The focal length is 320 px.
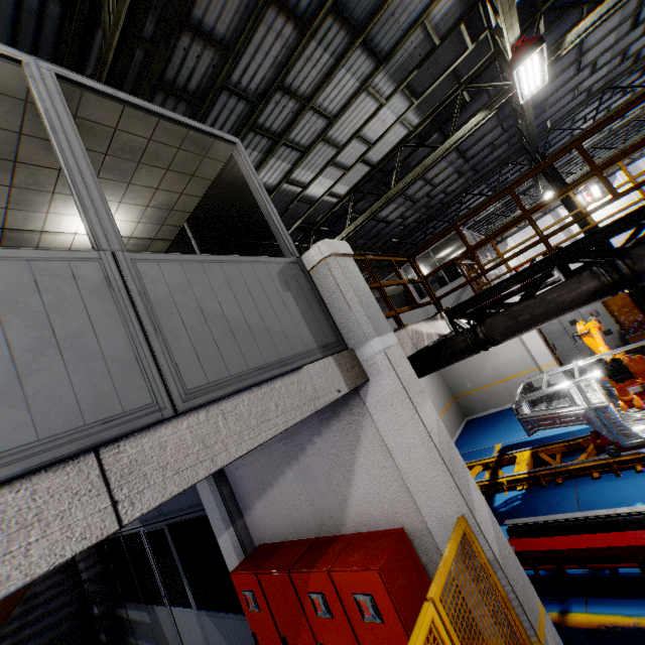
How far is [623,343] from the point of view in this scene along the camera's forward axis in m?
11.4

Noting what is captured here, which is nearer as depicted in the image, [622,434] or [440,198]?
[622,434]

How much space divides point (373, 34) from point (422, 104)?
2.94 m

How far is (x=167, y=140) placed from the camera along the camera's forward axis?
3.57 metres

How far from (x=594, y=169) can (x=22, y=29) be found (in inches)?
303

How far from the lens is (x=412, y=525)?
350 centimetres

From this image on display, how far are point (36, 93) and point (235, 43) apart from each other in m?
3.73

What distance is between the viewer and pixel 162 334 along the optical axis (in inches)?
85.0

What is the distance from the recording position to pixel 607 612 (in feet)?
12.9

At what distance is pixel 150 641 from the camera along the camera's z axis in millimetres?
8188

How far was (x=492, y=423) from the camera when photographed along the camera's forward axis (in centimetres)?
1181

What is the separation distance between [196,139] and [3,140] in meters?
1.69

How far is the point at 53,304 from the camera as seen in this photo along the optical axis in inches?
70.8

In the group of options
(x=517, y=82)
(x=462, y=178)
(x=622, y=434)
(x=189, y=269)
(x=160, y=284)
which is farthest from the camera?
(x=462, y=178)

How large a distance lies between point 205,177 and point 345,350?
2984 mm

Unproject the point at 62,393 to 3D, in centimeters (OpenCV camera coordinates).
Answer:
(-132, 36, 164)

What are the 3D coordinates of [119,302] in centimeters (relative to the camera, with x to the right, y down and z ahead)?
(-130, -13, 206)

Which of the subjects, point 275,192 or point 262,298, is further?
point 275,192

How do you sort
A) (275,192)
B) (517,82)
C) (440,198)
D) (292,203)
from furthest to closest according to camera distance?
(440,198) > (292,203) > (275,192) > (517,82)

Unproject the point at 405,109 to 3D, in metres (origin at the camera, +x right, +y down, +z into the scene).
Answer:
(2.11, -5.40, 8.17)

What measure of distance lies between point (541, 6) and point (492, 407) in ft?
39.6

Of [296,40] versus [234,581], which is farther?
[296,40]

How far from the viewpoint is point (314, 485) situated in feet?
14.0
